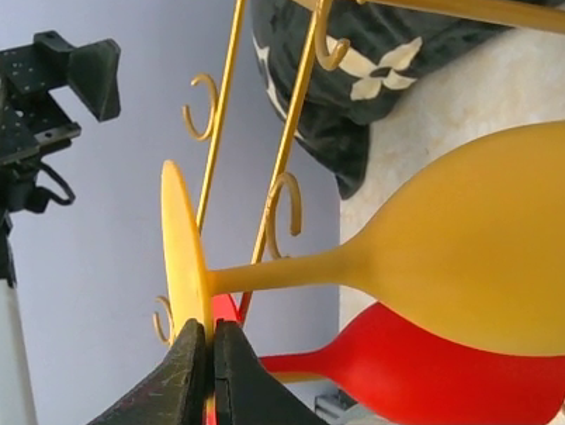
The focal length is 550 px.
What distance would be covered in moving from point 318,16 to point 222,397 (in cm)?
14.4

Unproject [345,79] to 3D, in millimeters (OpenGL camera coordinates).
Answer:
(70, 150, -650)

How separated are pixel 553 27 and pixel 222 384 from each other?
0.826 ft

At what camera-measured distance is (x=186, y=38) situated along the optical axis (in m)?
0.847

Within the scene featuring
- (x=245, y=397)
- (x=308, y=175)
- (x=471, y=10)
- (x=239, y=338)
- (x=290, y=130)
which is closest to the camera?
(x=245, y=397)

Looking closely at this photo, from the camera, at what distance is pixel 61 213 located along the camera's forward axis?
0.756m

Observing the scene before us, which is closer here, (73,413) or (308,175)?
(73,413)

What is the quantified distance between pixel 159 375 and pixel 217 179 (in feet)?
2.463

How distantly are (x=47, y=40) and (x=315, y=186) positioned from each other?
48.5cm

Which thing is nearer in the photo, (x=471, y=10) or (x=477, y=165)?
(x=477, y=165)

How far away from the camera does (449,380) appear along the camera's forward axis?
26.1cm

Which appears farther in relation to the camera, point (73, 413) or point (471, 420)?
point (73, 413)

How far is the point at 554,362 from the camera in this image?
26.7 cm

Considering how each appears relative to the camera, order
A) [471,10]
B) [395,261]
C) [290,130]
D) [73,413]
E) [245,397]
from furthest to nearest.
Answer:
1. [73,413]
2. [471,10]
3. [290,130]
4. [395,261]
5. [245,397]

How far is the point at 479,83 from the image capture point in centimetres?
59.6

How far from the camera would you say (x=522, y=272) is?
143 mm

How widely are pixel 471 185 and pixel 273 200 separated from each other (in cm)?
8.8

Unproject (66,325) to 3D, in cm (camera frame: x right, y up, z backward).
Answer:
(-30.5, -15.9, -74.4)

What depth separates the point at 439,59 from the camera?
0.598 m

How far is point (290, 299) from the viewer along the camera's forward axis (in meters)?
0.863

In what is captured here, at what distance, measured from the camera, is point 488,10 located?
0.839 feet

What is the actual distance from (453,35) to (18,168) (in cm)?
42.2

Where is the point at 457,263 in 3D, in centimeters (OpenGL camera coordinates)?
(4.5, -1.4, -14.6)
